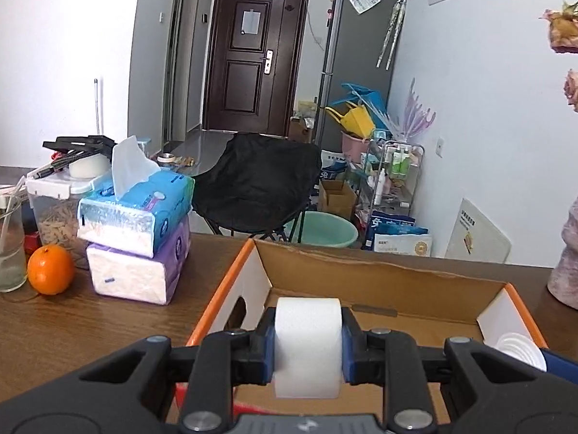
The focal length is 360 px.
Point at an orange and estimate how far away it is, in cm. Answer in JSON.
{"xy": [49, 267], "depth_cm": 33.8}
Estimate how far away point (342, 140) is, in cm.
282.0
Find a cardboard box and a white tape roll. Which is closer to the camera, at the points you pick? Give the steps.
Cardboard box: pixel (336, 195), depth: about 220.3 cm
White tape roll: pixel (309, 326), depth: about 11.7 cm
Comparison: 11.7 < 220.3
Answer: white tape roll
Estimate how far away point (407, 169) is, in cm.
185.3
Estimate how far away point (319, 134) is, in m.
2.948
